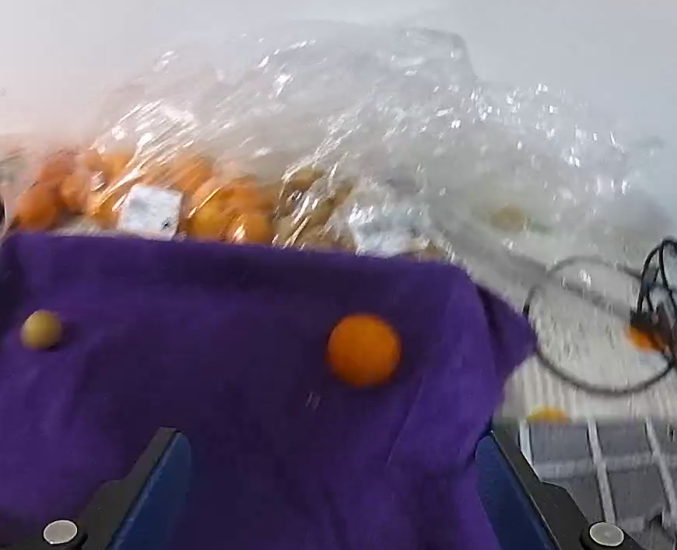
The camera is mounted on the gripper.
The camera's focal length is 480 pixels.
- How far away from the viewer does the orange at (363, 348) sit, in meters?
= 0.248
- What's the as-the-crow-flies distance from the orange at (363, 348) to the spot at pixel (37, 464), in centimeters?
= 18.8
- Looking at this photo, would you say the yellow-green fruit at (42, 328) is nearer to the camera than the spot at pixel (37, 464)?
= Nope
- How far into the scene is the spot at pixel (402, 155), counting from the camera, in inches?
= 13.3
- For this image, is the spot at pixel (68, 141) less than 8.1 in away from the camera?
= Nope
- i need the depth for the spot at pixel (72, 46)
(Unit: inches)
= 14.5
